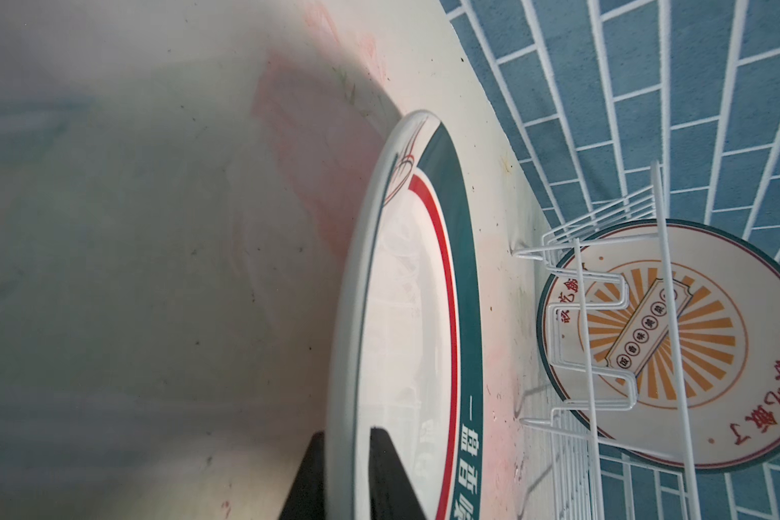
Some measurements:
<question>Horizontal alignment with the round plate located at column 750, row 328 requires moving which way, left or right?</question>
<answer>Looks like right.</answer>
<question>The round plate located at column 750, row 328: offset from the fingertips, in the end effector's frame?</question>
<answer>Shift 0.315 meters to the right, 0.089 meters down and 0.147 meters forward.</answer>
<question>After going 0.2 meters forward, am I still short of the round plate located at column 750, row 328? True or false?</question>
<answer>false</answer>
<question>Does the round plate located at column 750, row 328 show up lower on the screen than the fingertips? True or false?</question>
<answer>False.</answer>
